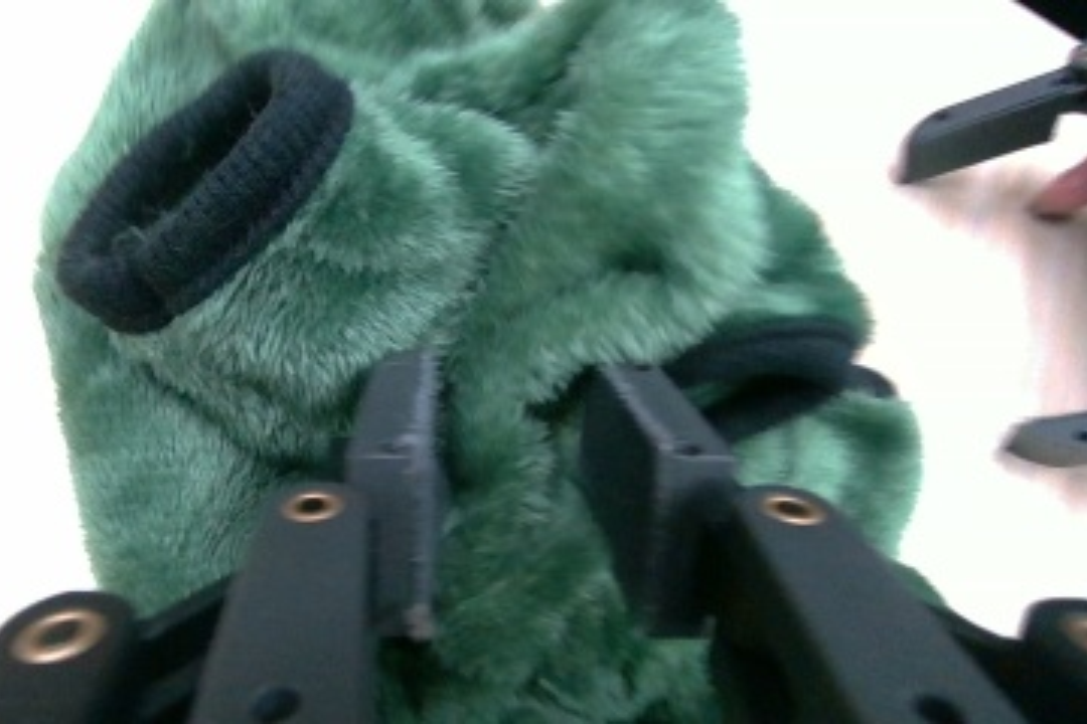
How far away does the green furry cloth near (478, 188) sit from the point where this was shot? 9.7 cm.
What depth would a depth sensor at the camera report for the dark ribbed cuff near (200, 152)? 9.5 cm.
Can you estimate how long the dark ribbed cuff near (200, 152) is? 4.5 cm.
